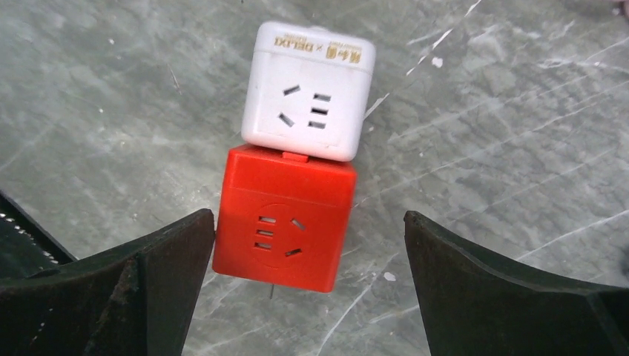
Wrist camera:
Tell me whether the jaws would still fall short of the plug located at column 313, row 63 once pushed 0.1 metres along their axis. Answer yes or no. Answer: No.
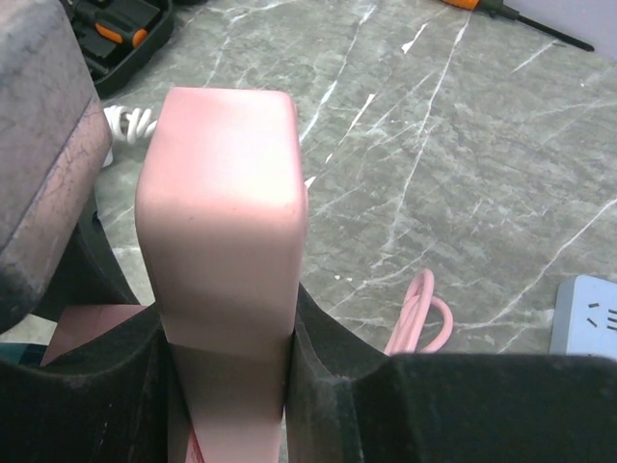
Tell me whether the jaws would still fall short of the white plug located at column 596, row 303 once pushed 0.16 metres along their axis. Answer yes or no. Answer: No.
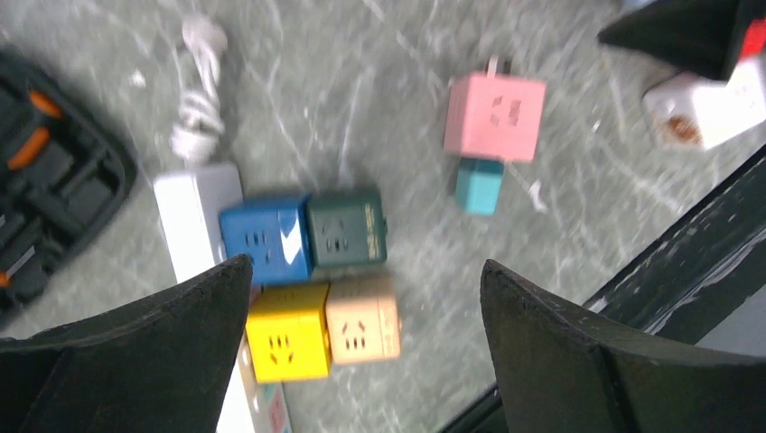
Tell me whether the jaws would still fall short of the socket block located at column 285, row 327 once pushed 0.023 metres along their axis. Answer yes or no. Answer: Yes.
